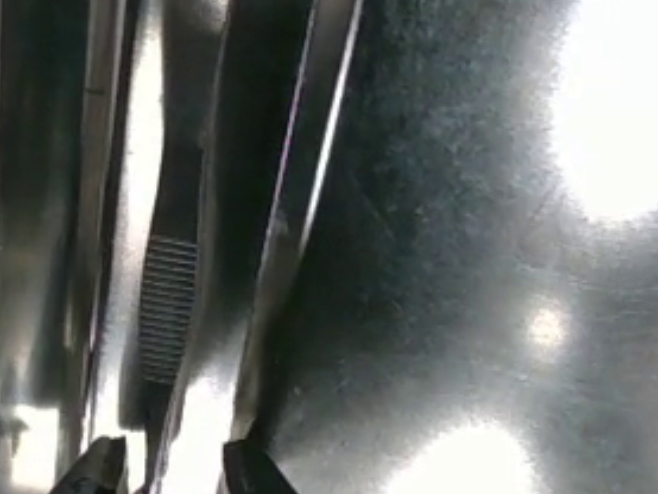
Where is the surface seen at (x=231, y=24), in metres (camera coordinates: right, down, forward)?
(-0.012, -0.027, 0.118)

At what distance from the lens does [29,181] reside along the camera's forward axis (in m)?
0.13

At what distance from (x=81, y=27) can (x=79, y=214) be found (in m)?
0.03

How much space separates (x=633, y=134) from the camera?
0.12m

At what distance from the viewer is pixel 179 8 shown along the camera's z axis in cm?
11.7

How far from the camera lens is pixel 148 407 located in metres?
0.14

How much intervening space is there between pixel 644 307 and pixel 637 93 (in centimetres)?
3.0

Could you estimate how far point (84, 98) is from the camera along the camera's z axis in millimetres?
122

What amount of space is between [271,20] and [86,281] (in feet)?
0.15

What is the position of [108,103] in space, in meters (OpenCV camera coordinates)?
(-0.029, -0.019, 0.122)

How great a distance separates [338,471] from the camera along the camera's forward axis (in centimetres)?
14.9

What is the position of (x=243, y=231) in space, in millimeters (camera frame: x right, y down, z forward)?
(-12, -2, 131)

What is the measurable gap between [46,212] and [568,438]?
84mm

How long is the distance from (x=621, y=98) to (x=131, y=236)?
0.217 feet

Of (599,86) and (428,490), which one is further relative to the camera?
(428,490)

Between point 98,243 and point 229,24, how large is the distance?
0.04 meters

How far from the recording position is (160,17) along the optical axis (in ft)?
0.39

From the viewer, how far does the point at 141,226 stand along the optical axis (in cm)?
13.1

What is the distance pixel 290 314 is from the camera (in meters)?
0.14

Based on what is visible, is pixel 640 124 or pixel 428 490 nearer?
pixel 640 124
